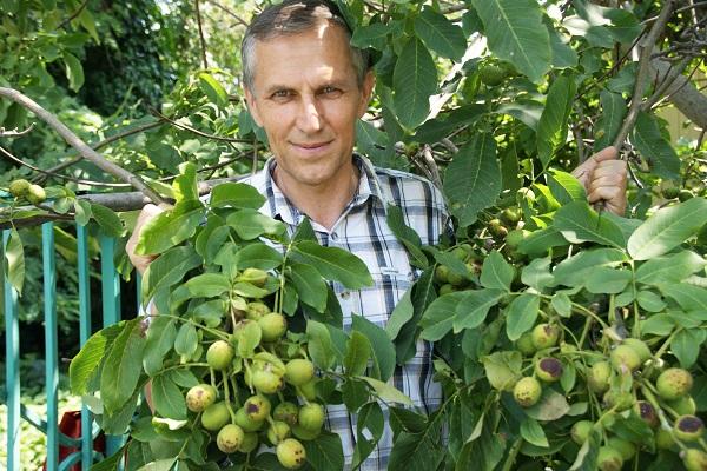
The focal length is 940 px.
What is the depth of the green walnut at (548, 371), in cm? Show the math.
Edges: (534, 369), (563, 369)
Physical span: about 3.6 cm
Apparent span = 563 - 534 = 29 px
Depth = focal length * physical span / apparent span = 940 * 3.6 / 29 = 116.7 cm
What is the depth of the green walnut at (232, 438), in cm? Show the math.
Edges: (230, 423), (230, 453)
Physical span: about 4.1 cm
Apparent span = 453 - 423 = 30 px
Depth = focal length * physical span / apparent span = 940 * 4.1 / 30 = 128.5 cm
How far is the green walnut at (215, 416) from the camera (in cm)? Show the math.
Edges: (202, 426), (228, 407)
Physical span: about 4.5 cm
Apparent span = sqrt((228 - 202)^2 + (426 - 407)^2) = 32 px
Depth = focal length * physical span / apparent span = 940 * 4.5 / 32 = 132.2 cm
